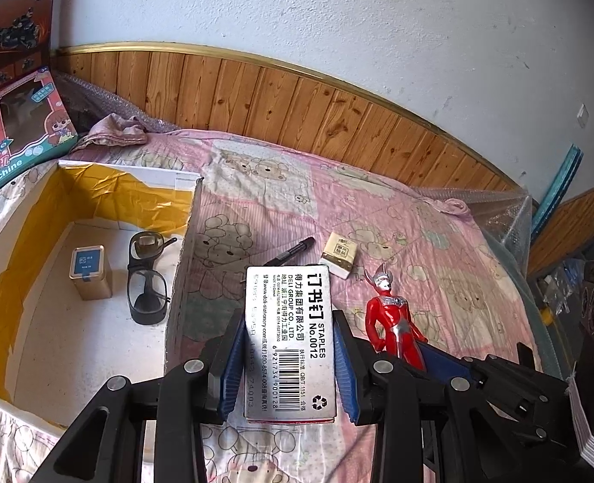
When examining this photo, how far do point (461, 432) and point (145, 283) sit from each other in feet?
1.148

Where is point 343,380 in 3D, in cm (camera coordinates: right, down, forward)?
(1.7, 5.0, 8.4)

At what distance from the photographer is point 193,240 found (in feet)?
0.968

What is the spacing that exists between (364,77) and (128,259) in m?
0.623

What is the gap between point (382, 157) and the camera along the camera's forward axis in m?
0.695

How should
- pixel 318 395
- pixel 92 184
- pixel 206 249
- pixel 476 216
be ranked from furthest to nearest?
1. pixel 476 216
2. pixel 206 249
3. pixel 92 184
4. pixel 318 395

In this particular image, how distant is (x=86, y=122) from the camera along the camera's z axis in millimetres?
461

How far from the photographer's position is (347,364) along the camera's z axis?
0.268ft

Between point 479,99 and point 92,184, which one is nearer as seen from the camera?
point 92,184

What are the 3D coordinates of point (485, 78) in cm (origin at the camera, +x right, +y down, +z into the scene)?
(53.3, -46.1, 49.3)

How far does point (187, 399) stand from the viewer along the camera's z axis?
0.060 metres

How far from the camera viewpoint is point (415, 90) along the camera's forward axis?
0.553m

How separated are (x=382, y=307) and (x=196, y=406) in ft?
0.415

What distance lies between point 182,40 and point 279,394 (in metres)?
0.674

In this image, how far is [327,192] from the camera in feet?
1.982

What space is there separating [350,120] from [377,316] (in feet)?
1.917

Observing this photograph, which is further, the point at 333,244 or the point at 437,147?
the point at 437,147

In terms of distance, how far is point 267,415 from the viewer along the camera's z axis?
88 mm

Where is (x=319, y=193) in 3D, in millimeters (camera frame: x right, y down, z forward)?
(52, -108, 589)

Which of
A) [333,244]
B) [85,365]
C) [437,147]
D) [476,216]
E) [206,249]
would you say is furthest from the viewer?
[476,216]

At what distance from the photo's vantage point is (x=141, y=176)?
0.946ft

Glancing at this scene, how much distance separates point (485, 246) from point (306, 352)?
2.785 feet

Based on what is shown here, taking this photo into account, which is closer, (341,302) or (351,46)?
(341,302)
